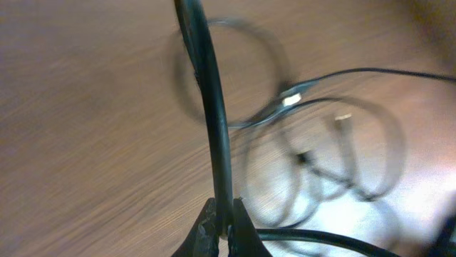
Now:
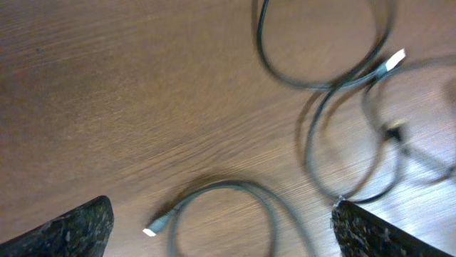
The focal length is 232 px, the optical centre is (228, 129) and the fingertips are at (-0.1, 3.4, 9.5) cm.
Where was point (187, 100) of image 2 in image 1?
[108, 150]
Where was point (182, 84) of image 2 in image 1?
[101, 135]
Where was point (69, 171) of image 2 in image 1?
out of view
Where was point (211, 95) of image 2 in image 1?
[136, 142]
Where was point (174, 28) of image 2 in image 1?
[88, 76]
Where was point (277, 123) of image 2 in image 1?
[207, 163]
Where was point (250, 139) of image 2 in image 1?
[183, 183]
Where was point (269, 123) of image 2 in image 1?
[200, 164]
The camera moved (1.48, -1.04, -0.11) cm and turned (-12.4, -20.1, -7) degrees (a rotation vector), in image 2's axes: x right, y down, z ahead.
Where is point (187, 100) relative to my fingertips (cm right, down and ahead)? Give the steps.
Match in image 1: (108, 150)
Lens distortion: small
Corrected for the turn = (108, 150) rotated by (12.4, 20.1, 7) degrees = (199, 91)
Shift in x = 199 - 187 = 12 px
Pixels from centre = 199 - 228 = -29 px
Depth = (focal length × move right - pixels from centre × move ahead) / shift = (232 × 1.48 - (-29) × (-0.11)) / 12 = (343.36 - 3.19) / 12 = 340.17 / 12 = 28.3 cm
Right of the camera = (x - centre x) × depth / focal length = (187 - 228) × 28.3 / 232 = -5.0 cm
Down from the camera = (y - centre y) × depth / focal length = (100 - 129) × 28.3 / 232 = -3.5 cm
Offset = (right, down, depth) - fingertips = (-5.0, -3.5, 28.3) - (-0.1, 3.4, 9.5) = (-4.9, -6.9, 18.8) cm
Would closing now pinch that exact spot? no
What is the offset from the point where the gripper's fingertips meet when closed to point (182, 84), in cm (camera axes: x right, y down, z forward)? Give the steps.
Match in image 1: (101, 135)
Lens distortion: small
Corrected for the turn = (101, 135) rotated by (12.4, 20.1, 7) degrees = (194, 77)
Shift in x = 194 - 182 = 12 px
Pixels from centre = 194 - 228 = -34 px
Depth = (focal length × move right - pixels from centre × move ahead) / shift = (232 × 1.48 - (-34) × (-0.11)) / 12 = (343.36 - 3.74) / 12 = 339.62 / 12 = 28.3 cm
Right of the camera = (x - centre x) × depth / focal length = (182 - 228) × 28.3 / 232 = -5.6 cm
Down from the camera = (y - centre y) × depth / focal length = (84 - 129) × 28.3 / 232 = -5.5 cm
Offset = (right, down, depth) - fingertips = (-5.6, -5.5, 28.3) - (-0.1, 3.4, 9.5) = (-5.5, -8.9, 18.8) cm
Would closing now pinch that exact spot? no
